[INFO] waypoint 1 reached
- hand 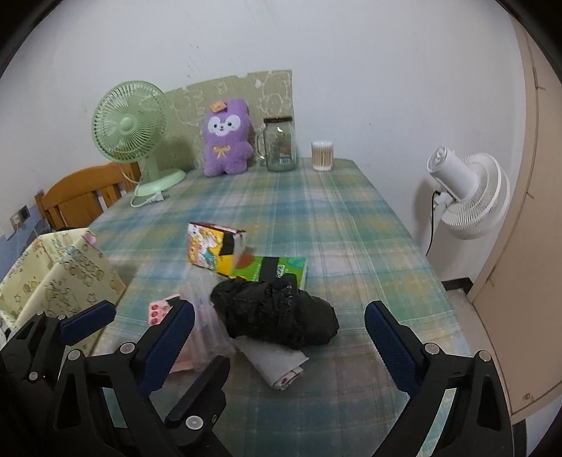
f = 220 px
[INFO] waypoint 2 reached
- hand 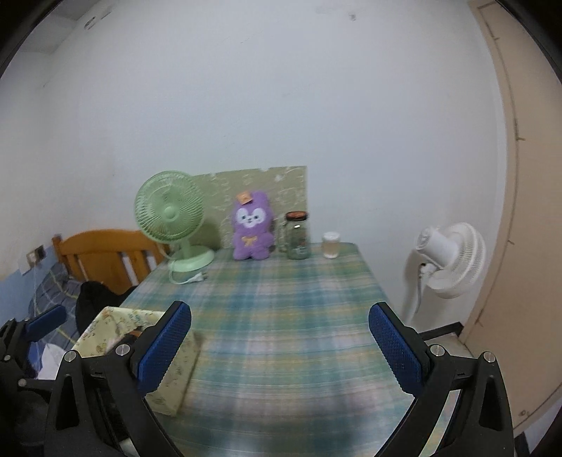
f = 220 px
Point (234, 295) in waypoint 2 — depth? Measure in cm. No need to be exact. 53
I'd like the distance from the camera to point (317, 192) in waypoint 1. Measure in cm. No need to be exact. 41
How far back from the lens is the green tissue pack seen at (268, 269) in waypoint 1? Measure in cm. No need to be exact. 22
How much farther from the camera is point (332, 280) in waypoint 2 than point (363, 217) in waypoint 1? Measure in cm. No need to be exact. 23
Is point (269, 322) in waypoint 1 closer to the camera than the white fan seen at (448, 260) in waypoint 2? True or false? True.
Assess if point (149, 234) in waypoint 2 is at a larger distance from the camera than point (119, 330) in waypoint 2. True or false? True.
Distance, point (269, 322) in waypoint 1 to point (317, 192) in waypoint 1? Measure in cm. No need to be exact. 32
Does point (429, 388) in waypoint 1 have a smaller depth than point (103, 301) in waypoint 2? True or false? True.
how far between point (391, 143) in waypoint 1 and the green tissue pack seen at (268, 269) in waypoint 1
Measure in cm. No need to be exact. 60
